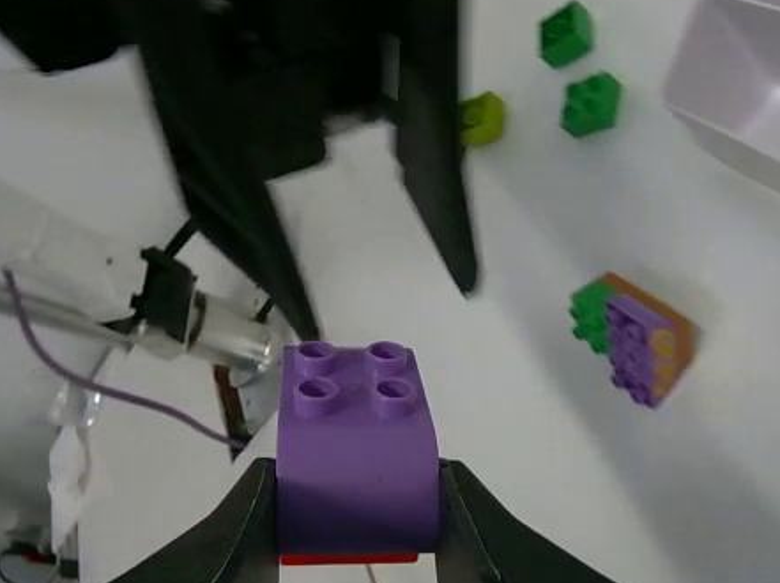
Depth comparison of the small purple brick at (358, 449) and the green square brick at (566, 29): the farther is the green square brick.
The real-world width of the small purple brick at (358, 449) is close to 3.1 centimeters.
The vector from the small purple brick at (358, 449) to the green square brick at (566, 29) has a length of 45.2 centimeters.
